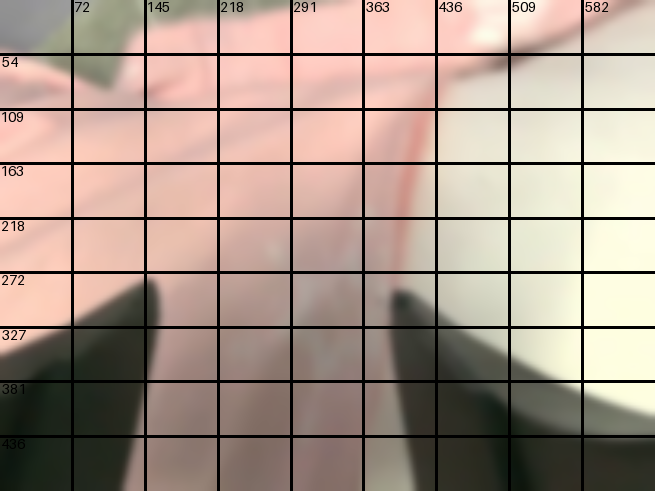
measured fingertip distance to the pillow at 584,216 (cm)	14.3
